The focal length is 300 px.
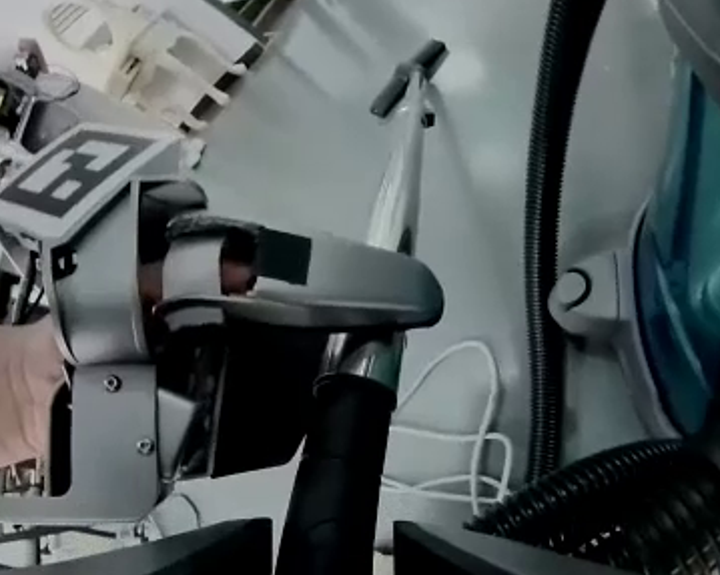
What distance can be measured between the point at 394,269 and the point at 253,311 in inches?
2.40

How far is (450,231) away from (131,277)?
1.560ft

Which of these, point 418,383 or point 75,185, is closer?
point 75,185

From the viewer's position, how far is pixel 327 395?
11.9cm

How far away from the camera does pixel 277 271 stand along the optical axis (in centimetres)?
11.6

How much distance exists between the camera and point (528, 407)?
1.059 feet

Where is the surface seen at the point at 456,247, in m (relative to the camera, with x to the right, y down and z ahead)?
(0.150, -0.066, 0.482)

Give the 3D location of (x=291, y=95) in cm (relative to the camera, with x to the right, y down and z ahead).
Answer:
(-27.3, -84.2, 125.5)

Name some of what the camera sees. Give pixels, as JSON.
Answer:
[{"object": "black curved handle tube", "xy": [327, 471]}, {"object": "nozzle", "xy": [400, 77]}]

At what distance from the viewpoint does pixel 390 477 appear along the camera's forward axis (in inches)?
15.07

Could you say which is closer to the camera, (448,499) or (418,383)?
(448,499)

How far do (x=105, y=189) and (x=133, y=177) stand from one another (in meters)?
0.01

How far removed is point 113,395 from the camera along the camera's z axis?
8.6 centimetres

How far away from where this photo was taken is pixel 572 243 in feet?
1.21

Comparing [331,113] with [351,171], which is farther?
[331,113]

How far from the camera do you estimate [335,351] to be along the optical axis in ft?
0.43

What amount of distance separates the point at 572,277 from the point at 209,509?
0.87 m

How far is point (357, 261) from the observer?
12.8 centimetres
